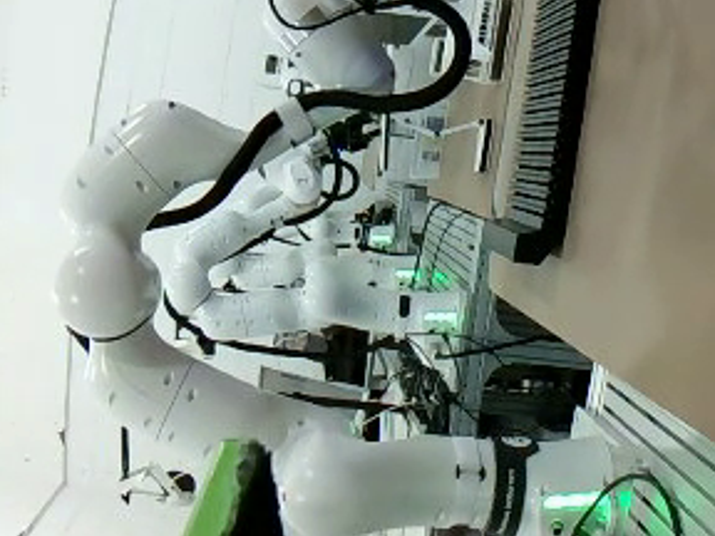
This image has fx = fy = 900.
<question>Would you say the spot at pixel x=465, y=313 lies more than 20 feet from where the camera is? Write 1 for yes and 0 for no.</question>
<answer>0</answer>
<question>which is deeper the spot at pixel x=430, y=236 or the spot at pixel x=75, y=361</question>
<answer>the spot at pixel x=75, y=361</answer>
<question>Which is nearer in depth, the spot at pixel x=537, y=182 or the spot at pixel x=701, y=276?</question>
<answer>the spot at pixel x=701, y=276</answer>
